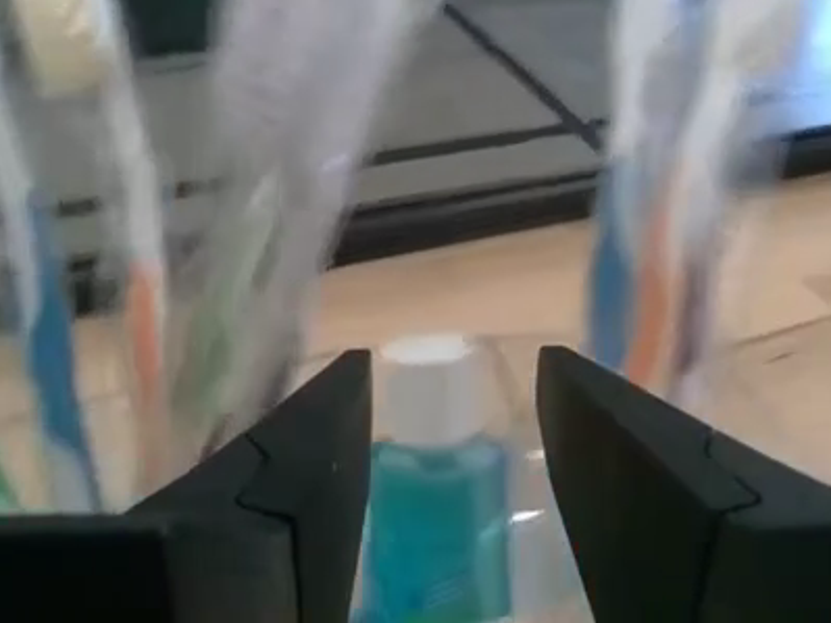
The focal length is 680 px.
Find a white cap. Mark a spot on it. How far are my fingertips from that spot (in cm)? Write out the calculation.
Where the fingertips would meet: pixel (462, 374), depth ≈ 11.0 cm
White cap: pixel (434, 392), depth ≈ 14.7 cm
Forward = object depth - fingertip depth = 14.7 - 11.0 = 3.7 cm
Right of the fingertips ≈ -0.3 cm
Down from the fingertips ≈ 1.1 cm
Distance = √(forward² + right² + down²) = √(3.7² + (-0.3)² + 1.1²) = 3.9 cm
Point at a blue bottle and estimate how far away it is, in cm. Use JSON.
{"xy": [440, 503], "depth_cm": 14.7}
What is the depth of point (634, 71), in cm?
15.2
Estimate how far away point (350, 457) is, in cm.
8.0
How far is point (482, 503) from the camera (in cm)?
15.0
